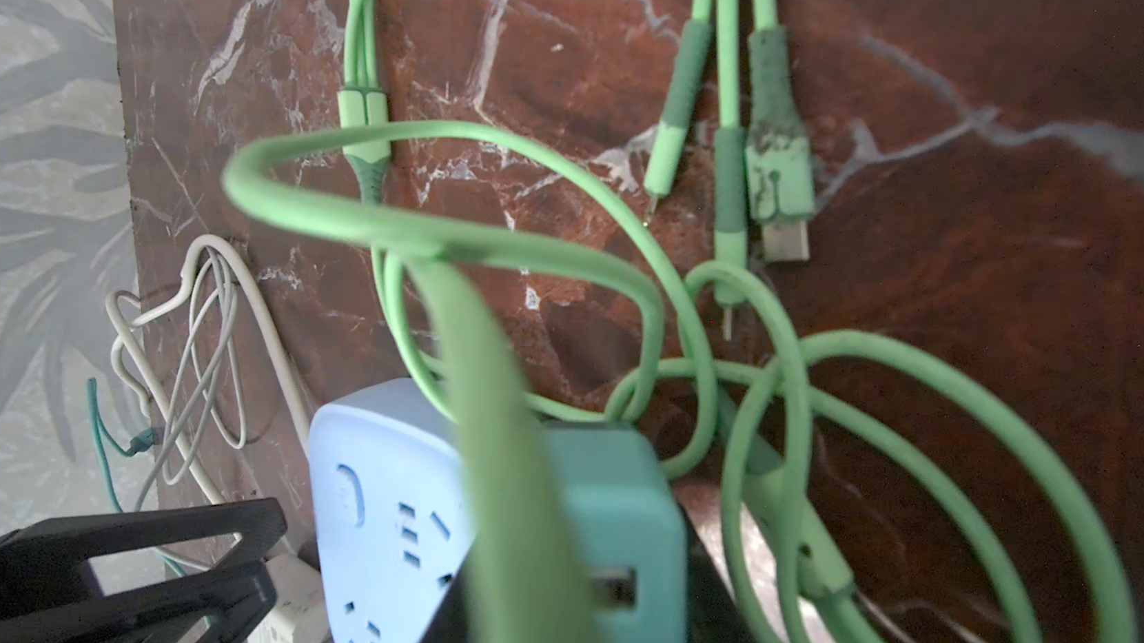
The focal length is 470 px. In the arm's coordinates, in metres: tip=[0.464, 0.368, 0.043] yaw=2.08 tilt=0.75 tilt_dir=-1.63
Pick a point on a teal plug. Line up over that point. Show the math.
Teal plug: at (616, 526)
Going straight down, the gripper lands at: (641, 464)
Offset right in the picture ≈ 0.022 m (measured parallel to the ground, though from here the point appears left of the landing spot)
Offset up in the picture ≈ 0.017 m (measured parallel to the ground, though from here the point appears below the landing spot)
Picture right, in the arm's axes = (cos(yaw), sin(yaw)) = (cos(2.08), sin(2.08)) = (-0.487, 0.873)
Picture up, in the arm's axes = (-sin(yaw), cos(yaw)) = (-0.873, -0.487)
Move = offset right × picture right + offset up × picture up = 0.022 × (-0.487, 0.873) + 0.017 × (-0.873, -0.487) = (-0.026, 0.011) m
New position = tip + move = (0.464, 0.368) + (-0.026, 0.011) = (0.438, 0.379) m
Distance to move = √((-0.026)² + 0.011²) = 0.028 m
Lined up already (within 0.02 m)? 0.028 ≥ 0.02, so no
